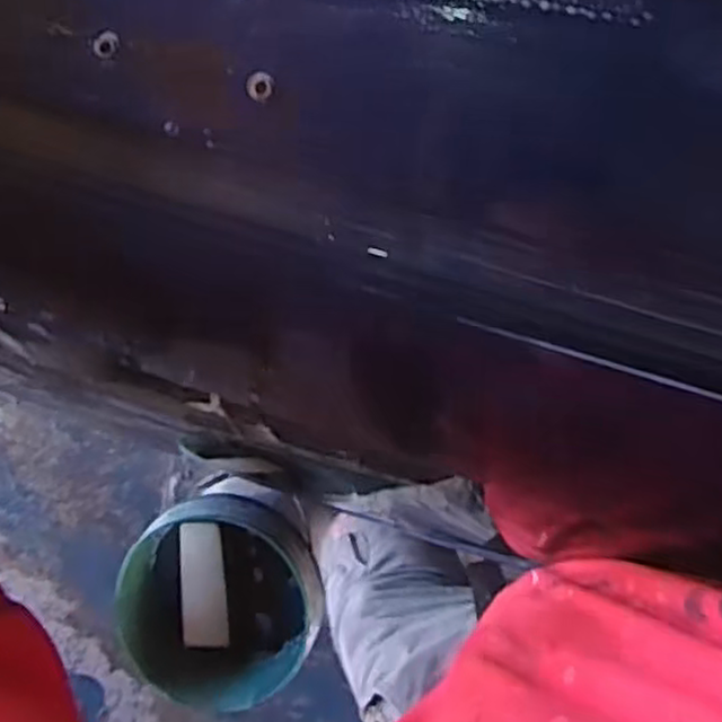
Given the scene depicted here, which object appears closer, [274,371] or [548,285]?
[548,285]

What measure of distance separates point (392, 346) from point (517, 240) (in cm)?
7.6

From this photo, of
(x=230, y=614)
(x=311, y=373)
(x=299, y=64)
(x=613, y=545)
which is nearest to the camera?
(x=299, y=64)

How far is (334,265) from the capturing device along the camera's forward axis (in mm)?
369

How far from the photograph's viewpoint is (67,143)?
0.377 metres

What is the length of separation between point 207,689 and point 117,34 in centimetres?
125.4

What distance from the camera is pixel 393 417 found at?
38.8 cm

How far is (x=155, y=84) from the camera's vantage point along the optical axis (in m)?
0.352

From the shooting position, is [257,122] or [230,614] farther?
[230,614]

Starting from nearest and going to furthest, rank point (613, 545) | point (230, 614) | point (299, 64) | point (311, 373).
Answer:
point (299, 64) < point (311, 373) < point (613, 545) < point (230, 614)

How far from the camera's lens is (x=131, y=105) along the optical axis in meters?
0.358

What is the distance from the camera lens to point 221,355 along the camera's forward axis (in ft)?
1.317

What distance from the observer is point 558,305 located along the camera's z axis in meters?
0.362

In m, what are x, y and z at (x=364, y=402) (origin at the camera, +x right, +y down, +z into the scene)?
(0.002, 0.018, 0.385)

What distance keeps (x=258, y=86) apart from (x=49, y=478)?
8.084 feet

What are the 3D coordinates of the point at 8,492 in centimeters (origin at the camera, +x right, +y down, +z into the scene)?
(-109.3, 39.5, 256.4)

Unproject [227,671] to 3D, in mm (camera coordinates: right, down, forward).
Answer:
(-219, 499, 1392)

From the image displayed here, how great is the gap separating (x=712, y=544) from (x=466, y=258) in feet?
0.654

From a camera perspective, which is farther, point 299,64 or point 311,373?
point 311,373

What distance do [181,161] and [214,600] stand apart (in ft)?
3.674

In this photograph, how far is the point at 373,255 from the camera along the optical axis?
365 mm

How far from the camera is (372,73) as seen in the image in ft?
1.098

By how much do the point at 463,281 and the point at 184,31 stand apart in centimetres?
16.8
